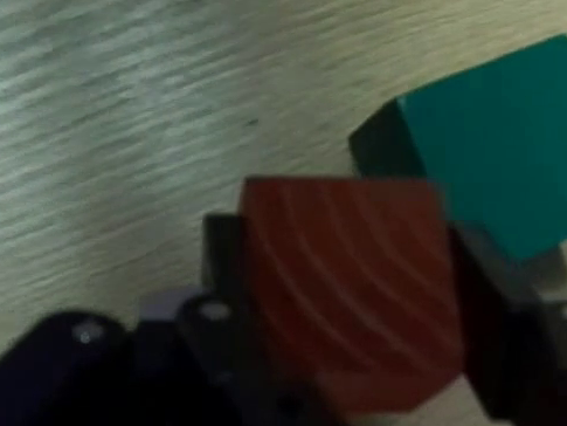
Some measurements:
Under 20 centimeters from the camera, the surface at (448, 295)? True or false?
true
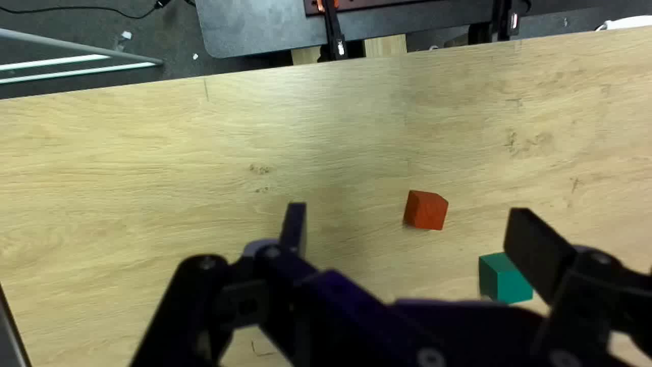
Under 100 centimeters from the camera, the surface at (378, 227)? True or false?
true
